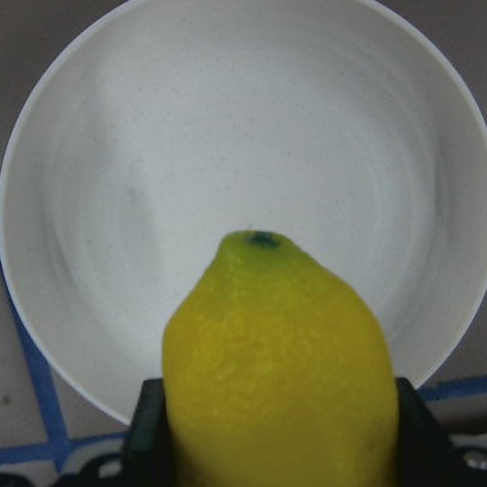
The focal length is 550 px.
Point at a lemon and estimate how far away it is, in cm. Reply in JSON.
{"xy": [278, 373], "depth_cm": 12.3}
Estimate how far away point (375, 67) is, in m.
0.22
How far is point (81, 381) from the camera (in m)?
0.23
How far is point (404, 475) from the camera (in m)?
0.13
